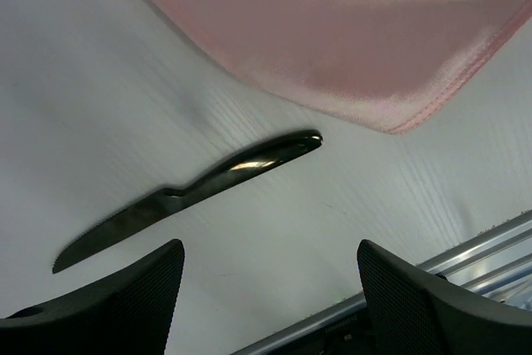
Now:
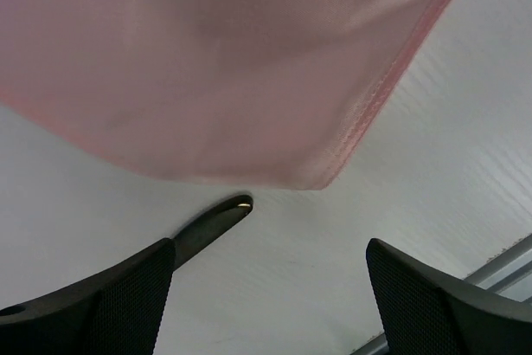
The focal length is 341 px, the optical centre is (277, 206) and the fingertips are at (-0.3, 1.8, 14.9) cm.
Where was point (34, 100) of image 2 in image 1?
out of view
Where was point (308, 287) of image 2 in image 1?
[332, 233]
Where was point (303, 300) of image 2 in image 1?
[321, 246]
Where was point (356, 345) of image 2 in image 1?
[348, 295]
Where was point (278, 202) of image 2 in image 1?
[348, 141]
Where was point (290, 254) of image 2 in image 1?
[332, 196]
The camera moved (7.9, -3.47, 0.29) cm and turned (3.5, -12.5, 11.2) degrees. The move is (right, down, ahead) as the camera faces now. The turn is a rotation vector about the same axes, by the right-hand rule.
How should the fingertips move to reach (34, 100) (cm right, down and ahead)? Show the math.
Match in image 1: out of view, so can't triangulate
Depth ≈ 16.9 cm
Right of the camera ≈ -12.3 cm
Down from the camera ≈ -5.3 cm
From the fingertips = (right, down, depth) - fingertips = (-12.3, -5.3, 16.9) - (-0.3, 1.8, 14.9) = (-12.0, -7.1, 2.0) cm
Would closing now pinch that exact spot? no
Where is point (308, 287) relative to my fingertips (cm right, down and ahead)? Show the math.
Match in image 1: (332, 233)
Lens distortion: small
With the camera's turn undone = (332, 233) rotated by (-3.5, 12.5, -11.2) degrees = (419, 237)
Parallax in x = 419 - 308 = 111 px
Pixels from centre = 419 - 277 = 142 px
Depth = (focal length · move right - pixels from centre · move ahead) / parallax = (341 · 7.9 - 142 · 0.29) / 111 = (2693.9 - 41.18) / 111 = 2652.72 / 111 = 23.9 cm
Right of the camera = (x - centre x) · depth / focal length = (308 - 277) · 23.9 / 341 = 2.2 cm
Down from the camera = (y - centre y) · depth / focal length = (287 - 206) · 23.9 / 341 = 5.7 cm
From the fingertips = (right, down, depth) - fingertips = (2.2, 5.7, 23.9) - (-0.3, 1.8, 14.9) = (2.5, 3.9, 9.0) cm
Would closing now pinch that exact spot? no
